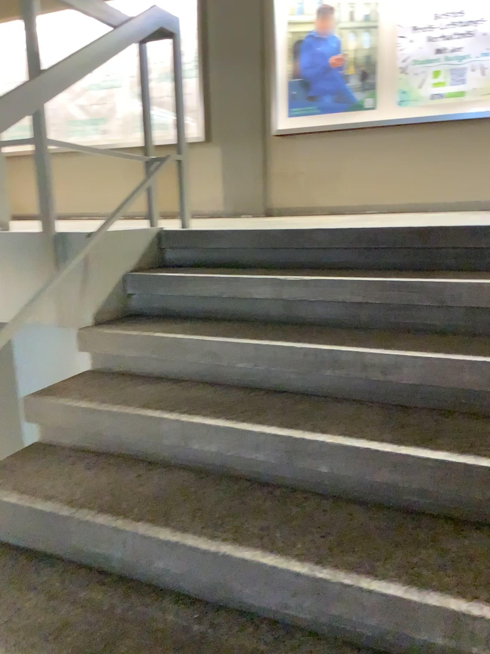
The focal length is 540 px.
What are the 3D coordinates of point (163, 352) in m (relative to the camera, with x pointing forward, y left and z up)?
(1.82, 0.27, -0.11)

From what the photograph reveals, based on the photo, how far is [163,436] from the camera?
5.08ft

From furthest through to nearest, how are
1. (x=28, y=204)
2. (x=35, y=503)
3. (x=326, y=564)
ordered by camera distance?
(x=28, y=204) > (x=35, y=503) > (x=326, y=564)

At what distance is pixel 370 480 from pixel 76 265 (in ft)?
3.85

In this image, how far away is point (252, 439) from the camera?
55.7 inches

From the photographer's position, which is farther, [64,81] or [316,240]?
[316,240]

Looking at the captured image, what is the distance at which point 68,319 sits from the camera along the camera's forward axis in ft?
6.35

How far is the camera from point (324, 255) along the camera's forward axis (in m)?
2.16

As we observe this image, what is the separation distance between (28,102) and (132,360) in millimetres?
873

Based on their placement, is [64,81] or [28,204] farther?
[28,204]

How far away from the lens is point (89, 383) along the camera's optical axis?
1.83 m

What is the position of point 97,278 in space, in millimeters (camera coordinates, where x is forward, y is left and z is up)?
(2021, 547, 154)

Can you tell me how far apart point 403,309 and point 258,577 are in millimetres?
975

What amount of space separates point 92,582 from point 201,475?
0.38m

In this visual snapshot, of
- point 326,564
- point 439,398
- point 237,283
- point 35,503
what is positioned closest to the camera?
point 326,564

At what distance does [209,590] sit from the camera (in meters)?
1.27

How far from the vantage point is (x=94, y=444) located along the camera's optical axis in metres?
1.71

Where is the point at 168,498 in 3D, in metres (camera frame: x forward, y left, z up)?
(1.40, 0.20, -0.46)

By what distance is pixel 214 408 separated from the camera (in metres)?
1.60

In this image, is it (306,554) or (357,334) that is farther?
(357,334)

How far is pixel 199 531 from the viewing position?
49.5 inches

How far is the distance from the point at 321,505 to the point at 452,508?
12.2 inches

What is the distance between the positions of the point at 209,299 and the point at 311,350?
0.58 meters
